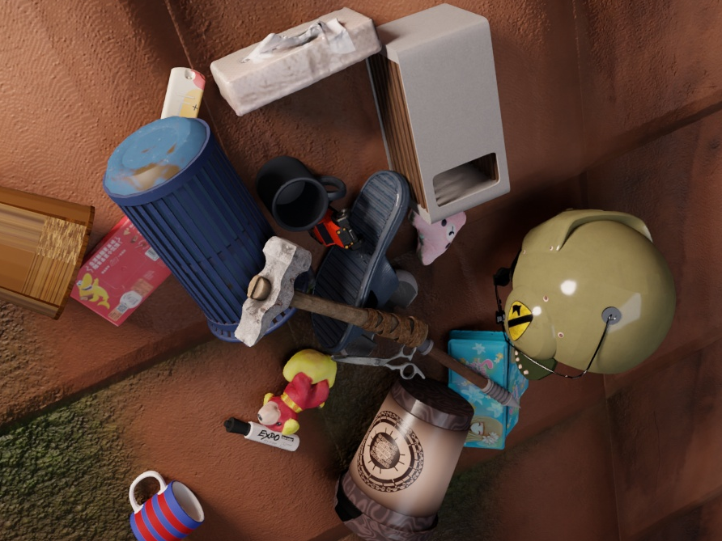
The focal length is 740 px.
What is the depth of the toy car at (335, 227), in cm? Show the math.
Edge pixels: (311, 235), (360, 236)
True size parallel to the image plane ≈ 6.3 cm
Size in the image = √((360 − 311)² + (236 − 235)²) = 49 px
Depth = focal length × true size / size in the image = 740 × 6.3 / 49 = 95.1 cm
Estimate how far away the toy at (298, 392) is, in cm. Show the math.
Edge pixels: (324, 353), (273, 431)
True size parallel to the image plane ≈ 13.5 cm
Size in the image = √((324 − 273)² + (431 − 353)²) = 93 px
Depth = focal length × true size / size in the image = 740 × 13.5 / 93 = 107.4 cm
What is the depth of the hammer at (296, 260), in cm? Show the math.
Edge pixels: (253, 277), (423, 345)
True size parallel to the image plane ≈ 22.5 cm
Size in the image = √((423 − 253)² + (345 − 277)²) = 183 px
Depth = focal length × true size / size in the image = 740 × 22.5 / 183 = 91.0 cm
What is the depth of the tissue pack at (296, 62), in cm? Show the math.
Edge pixels: (219, 91), (373, 22)
True size parallel to the image plane ≈ 18.8 cm
Size in the image = √((373 − 219)² + (91 − 22)²) = 169 px
Depth = focal length × true size / size in the image = 740 × 18.8 / 169 = 82.3 cm
